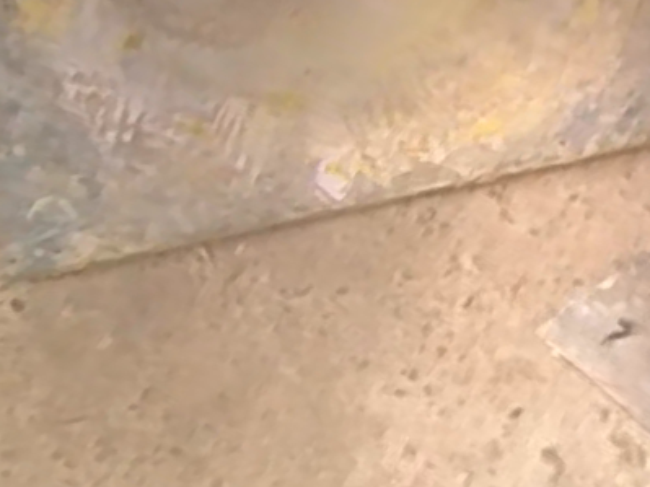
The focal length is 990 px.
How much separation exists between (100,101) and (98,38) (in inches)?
1.51

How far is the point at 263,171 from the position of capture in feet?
1.74

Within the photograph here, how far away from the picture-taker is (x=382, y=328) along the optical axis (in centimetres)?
52.7

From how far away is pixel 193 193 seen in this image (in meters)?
0.53

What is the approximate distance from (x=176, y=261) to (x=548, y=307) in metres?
0.20

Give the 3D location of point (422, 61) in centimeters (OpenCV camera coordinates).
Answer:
(5.4, -10.1, 54.0)

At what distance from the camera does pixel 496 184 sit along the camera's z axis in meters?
0.54

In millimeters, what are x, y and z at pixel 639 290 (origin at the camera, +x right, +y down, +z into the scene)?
(171, 25, 530)

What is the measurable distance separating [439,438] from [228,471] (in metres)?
0.11

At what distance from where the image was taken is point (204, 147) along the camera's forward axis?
0.53 meters

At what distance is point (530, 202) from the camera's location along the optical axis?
542 mm

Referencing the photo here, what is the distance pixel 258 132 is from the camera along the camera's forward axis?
53.4 cm

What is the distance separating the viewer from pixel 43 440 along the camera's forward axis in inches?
20.46

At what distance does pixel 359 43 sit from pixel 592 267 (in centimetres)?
17.9

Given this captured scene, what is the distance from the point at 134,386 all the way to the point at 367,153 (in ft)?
0.57

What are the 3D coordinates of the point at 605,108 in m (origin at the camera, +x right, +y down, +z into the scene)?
(0.154, -0.075, 0.533)

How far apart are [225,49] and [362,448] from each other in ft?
0.75

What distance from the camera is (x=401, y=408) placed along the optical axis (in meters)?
0.52
